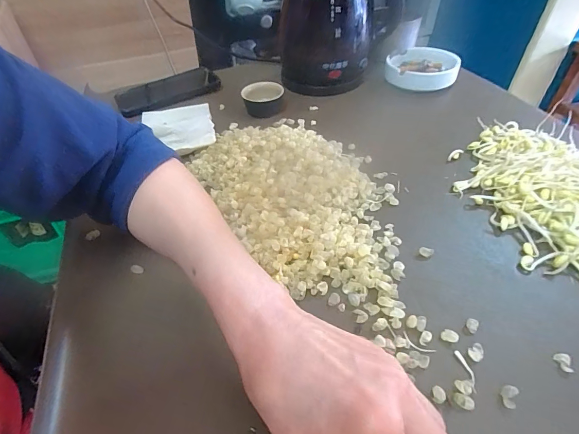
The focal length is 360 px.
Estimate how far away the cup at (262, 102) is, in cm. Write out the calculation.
Opposite edges: (240, 95), (284, 95)
Physical size ≈ 6.3 cm
Size in pixels = 284 - 240 = 44 px
Distance from the camera = focal length · physical size / size in pixels = 360 · 6.3 / 44 = 51.5 cm
